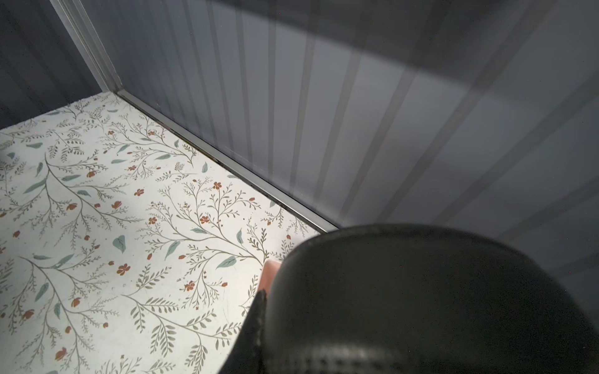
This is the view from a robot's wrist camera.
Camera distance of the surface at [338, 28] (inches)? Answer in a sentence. Its depth is about 8.7 inches.
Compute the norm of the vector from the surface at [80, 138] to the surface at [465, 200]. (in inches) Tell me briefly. ~29.3 inches
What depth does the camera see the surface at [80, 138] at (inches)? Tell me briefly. 19.2 inches, roughly.
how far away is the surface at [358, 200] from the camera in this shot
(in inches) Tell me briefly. 13.6 inches, roughly.
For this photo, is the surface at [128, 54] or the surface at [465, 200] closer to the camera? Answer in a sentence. The surface at [465, 200] is closer to the camera.
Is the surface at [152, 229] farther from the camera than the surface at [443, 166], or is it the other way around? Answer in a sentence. That would be the surface at [152, 229].
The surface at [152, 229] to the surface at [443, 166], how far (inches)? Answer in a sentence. My estimate is 17.5 inches.
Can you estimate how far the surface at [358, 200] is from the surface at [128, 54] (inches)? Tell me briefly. Roughly 24.5 inches in a straight line.
